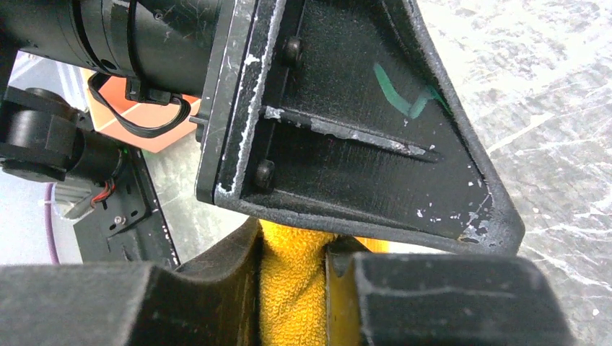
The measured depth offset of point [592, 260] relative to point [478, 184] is 0.190 m.
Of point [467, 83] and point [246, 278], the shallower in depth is point [246, 278].
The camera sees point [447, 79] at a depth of 0.077 m.
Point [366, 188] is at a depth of 0.084 m.
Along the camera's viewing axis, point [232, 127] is 0.069 m out.
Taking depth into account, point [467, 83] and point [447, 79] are 0.303 m apart.
